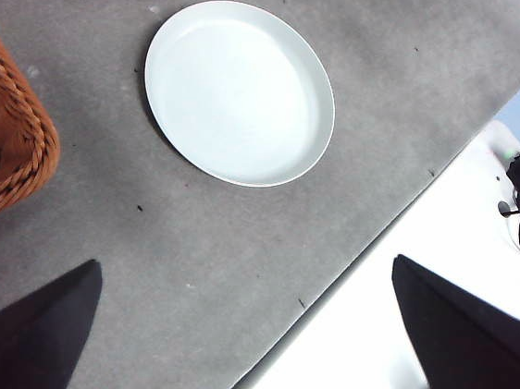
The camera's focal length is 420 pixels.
| estimated width of the plate | 189 mm |
| the plate depth value | 400 mm |
